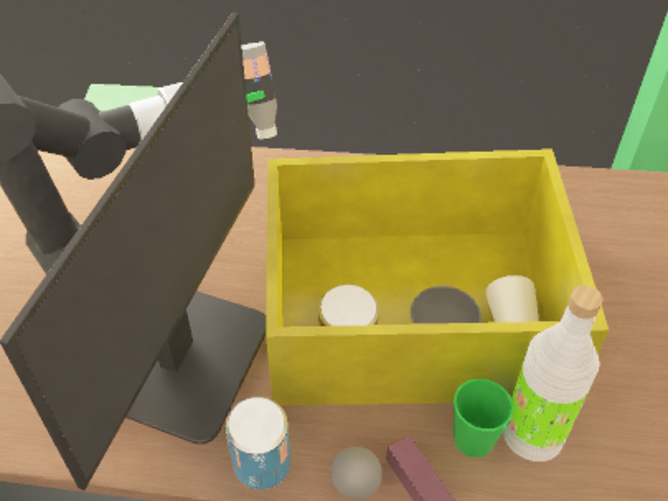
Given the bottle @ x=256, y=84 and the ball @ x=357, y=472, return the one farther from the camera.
The bottle.
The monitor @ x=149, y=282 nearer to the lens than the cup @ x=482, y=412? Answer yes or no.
Yes.
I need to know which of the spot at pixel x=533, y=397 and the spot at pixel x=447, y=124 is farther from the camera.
The spot at pixel x=447, y=124.
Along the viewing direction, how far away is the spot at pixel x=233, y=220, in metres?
Roughly 1.180 m.
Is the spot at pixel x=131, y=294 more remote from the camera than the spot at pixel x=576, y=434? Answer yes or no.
No.
